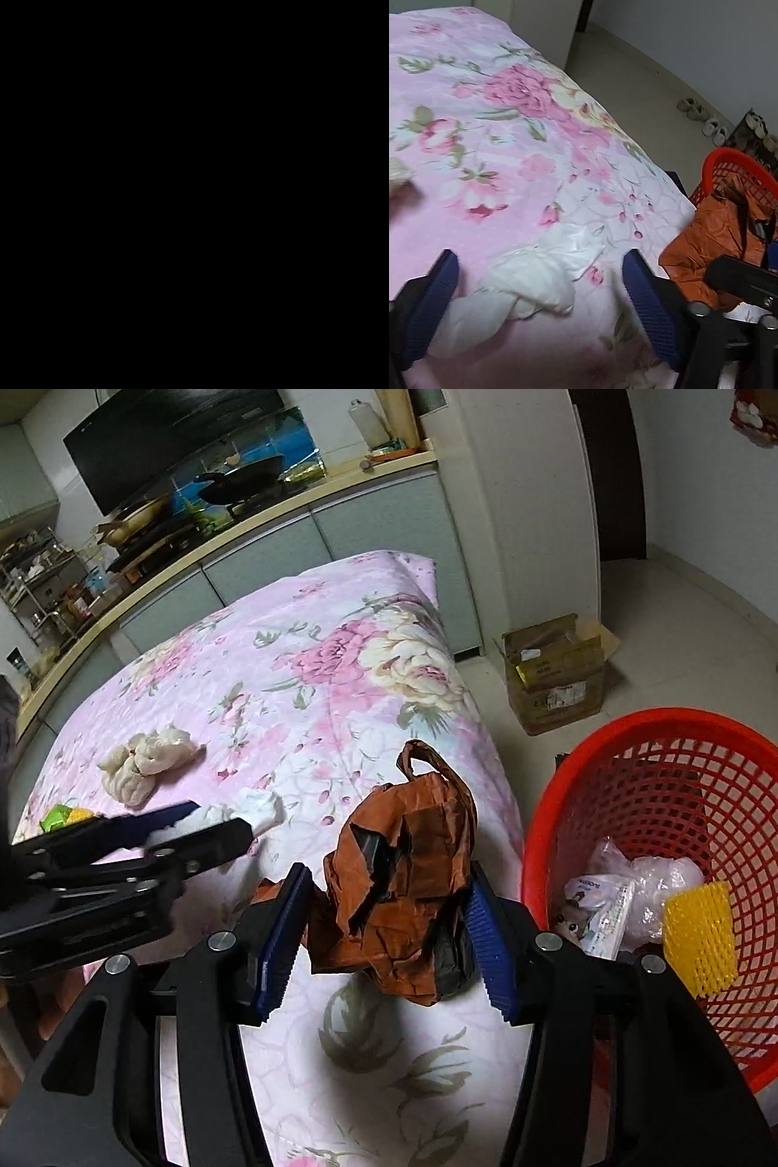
### Work out whether point (570, 93) or point (483, 306) is the more distant one.
(A) point (570, 93) (B) point (483, 306)
(A)

### Is point (540, 0) nearer to the camera than the twisted white plastic bag near (530, 285), or the other way round?
(A) the twisted white plastic bag near (530, 285) (B) point (540, 0)
(A)

### From the camera, how far is point (568, 358)?
(A) 6.4 cm (B) 11.5 cm (C) 20.5 cm
(B)

### please estimate depth for point (624, 155)
(A) 32.7 cm (B) 20.2 cm
(B)

### Give me the range from the camera to point (590, 351).
(A) 3.6 cm (B) 11.9 cm (C) 21.7 cm (D) 6.5 cm
(B)

### distance from camera to point (674, 214)?
(A) 5.2 cm (B) 9.9 cm (C) 18.9 cm (D) 36.2 cm
(C)

### what is distance between point (483, 306) and the twisted white plastic bag near (530, 285)
2.4 cm

